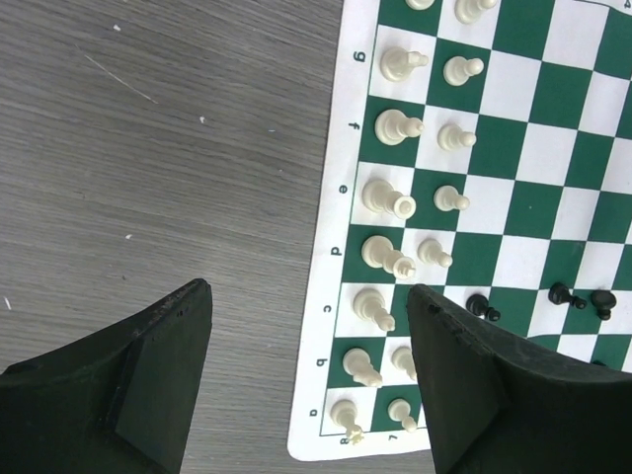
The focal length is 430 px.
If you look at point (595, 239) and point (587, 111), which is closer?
point (587, 111)

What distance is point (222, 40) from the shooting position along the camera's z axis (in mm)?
215

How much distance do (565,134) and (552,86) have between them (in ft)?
0.110

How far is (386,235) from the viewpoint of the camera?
0.265 meters

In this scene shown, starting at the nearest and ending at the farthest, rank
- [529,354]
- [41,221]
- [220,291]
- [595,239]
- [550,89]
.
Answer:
[529,354] < [41,221] < [220,291] < [550,89] < [595,239]

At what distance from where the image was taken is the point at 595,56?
0.272 m

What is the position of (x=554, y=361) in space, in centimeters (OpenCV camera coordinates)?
(4.4, 2.3, 7.8)

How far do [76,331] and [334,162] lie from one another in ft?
0.561

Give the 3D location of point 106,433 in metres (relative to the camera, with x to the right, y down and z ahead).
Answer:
(-0.037, 0.034, 0.074)

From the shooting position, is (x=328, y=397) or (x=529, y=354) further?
(x=328, y=397)

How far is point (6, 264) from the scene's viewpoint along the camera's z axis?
21.4 centimetres

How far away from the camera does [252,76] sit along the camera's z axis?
8.76 inches

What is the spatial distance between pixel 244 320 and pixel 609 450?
22.0cm

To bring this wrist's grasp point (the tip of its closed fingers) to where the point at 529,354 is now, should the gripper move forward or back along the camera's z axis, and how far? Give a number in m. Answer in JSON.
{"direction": "back", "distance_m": 0.067}

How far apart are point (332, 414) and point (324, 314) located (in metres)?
0.074

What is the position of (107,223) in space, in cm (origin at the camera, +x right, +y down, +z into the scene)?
(-10.9, -0.7, 22.2)

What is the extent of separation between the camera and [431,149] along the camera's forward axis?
258 mm

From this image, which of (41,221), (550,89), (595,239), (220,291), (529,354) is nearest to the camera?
(529,354)

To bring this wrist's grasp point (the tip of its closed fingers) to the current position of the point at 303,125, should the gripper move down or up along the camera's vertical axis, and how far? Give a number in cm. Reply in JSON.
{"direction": "up", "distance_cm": 8.0}

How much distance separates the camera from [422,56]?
0.213m

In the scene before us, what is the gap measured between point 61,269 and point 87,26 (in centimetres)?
12.1

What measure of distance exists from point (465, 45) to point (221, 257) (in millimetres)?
187

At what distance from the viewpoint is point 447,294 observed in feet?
0.943

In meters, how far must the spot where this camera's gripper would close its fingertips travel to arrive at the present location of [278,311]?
0.116

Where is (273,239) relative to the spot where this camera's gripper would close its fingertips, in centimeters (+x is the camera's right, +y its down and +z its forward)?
(-2.2, -1.7, 9.8)

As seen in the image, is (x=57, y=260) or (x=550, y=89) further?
(x=550, y=89)

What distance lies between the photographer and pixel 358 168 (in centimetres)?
25.0
